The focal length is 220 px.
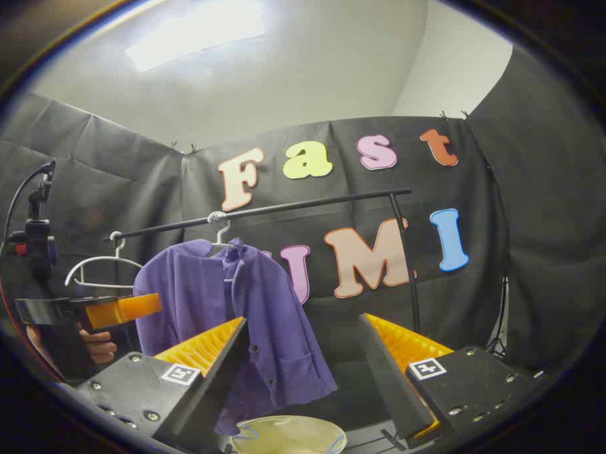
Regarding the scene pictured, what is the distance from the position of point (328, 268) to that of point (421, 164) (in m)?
0.806

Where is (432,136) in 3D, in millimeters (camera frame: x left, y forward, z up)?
(-840, 1072, 673)

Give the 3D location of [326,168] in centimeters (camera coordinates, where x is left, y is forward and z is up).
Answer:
(-11.9, 101.6, 33.1)

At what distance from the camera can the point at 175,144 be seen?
105.9 centimetres

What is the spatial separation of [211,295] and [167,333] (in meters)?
0.152

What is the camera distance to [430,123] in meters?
1.125

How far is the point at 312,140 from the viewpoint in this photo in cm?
110.0

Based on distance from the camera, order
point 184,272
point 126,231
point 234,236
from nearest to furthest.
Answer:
point 184,272 < point 126,231 < point 234,236

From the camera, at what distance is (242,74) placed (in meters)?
1.340

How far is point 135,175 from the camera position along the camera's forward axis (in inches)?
29.41

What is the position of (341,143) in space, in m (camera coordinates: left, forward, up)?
(-0.215, 1.088, 0.530)

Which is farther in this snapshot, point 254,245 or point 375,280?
point 254,245

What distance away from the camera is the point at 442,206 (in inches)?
34.03

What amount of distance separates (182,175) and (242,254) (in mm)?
934

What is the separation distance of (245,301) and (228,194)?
717mm

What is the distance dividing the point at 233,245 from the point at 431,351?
1.609ft

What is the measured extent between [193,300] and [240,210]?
2.153 feet

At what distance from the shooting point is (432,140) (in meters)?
1.054

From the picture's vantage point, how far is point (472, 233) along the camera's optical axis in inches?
30.92

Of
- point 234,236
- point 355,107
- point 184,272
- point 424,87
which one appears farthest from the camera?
point 355,107

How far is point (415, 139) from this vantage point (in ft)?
3.497

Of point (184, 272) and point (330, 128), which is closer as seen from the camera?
point (184, 272)

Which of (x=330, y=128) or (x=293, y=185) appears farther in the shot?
(x=330, y=128)
